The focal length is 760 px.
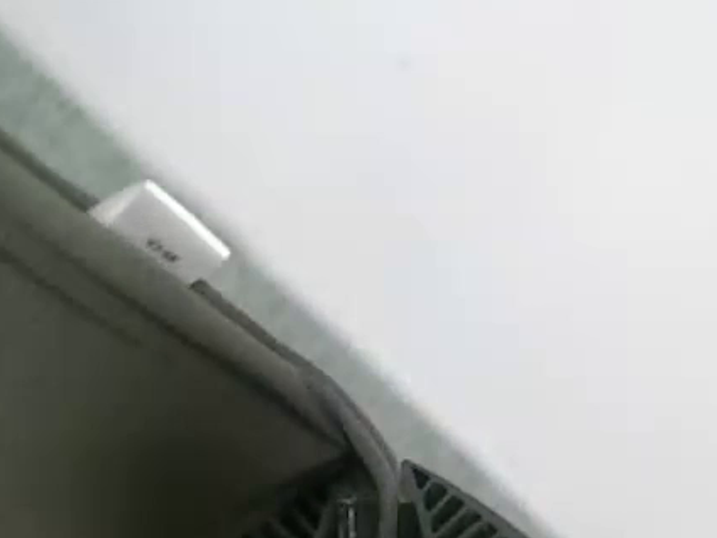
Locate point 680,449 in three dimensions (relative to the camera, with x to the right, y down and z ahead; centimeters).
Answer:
(18.2, 10.2, 41.2)

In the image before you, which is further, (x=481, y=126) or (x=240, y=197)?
(x=240, y=197)

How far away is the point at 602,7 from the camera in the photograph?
28.2 cm

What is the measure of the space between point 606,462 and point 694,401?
77 millimetres

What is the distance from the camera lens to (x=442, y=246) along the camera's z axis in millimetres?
377

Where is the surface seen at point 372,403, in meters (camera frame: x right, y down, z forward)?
(0.008, 0.074, 0.417)

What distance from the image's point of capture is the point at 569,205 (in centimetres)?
33.9

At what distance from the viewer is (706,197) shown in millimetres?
314

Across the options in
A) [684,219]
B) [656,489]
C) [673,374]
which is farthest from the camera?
[656,489]

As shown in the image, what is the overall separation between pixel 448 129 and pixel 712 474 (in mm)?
256

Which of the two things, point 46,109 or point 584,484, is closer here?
point 46,109

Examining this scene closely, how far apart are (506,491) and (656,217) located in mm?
228

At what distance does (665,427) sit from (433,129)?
0.21m

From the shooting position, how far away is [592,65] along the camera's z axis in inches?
11.68

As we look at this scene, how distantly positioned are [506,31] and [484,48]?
0.01m

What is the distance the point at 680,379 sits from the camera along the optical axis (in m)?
0.38

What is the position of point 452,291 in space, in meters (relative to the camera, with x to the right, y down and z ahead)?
(0.049, 0.012, 0.395)

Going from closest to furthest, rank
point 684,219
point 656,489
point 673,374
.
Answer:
point 684,219 < point 673,374 < point 656,489

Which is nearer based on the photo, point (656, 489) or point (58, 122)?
point (58, 122)

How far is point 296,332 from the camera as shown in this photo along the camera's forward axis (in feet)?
1.30

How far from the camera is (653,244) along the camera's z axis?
0.34 metres

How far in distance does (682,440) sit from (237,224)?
0.882 feet

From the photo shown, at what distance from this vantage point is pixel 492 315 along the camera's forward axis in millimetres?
396
